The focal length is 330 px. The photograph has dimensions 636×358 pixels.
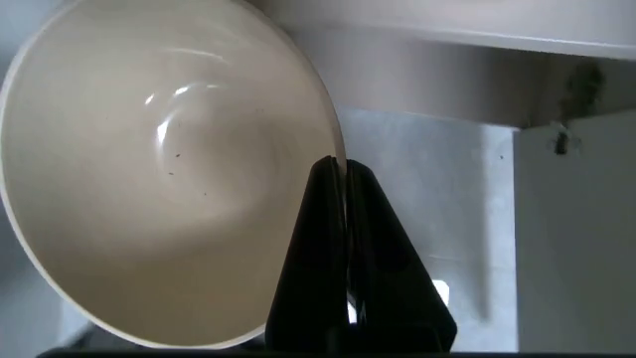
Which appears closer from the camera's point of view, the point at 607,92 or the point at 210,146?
the point at 210,146

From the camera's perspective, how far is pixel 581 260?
1.158 ft

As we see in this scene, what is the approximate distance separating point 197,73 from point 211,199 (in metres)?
0.07

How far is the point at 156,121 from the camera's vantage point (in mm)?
186

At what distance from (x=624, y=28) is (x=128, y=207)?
0.29m

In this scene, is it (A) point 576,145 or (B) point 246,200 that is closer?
(B) point 246,200

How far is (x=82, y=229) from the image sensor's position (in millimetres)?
164

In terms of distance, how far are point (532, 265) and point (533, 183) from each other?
0.381 ft

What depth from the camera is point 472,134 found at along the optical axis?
59.1 centimetres

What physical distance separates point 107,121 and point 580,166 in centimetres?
43.6

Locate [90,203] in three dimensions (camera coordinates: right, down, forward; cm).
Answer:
(-11.9, 1.4, 17.0)

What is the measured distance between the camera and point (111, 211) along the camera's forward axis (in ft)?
0.57

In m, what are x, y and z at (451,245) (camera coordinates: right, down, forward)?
(0.255, 0.127, 0.608)

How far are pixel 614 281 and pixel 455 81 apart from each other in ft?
1.00

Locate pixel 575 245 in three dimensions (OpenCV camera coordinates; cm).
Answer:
(29.2, 7.6, 36.1)

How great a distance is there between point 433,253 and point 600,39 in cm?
49.4

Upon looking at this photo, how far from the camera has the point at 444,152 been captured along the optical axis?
1.968ft

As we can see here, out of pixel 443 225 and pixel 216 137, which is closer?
pixel 216 137

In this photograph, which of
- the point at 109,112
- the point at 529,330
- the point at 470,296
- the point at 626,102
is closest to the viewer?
the point at 109,112

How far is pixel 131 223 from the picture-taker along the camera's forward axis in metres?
0.18

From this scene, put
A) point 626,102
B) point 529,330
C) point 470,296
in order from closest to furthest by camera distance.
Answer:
point 626,102, point 529,330, point 470,296

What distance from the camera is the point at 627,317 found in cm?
29.5

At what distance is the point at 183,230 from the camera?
188 mm
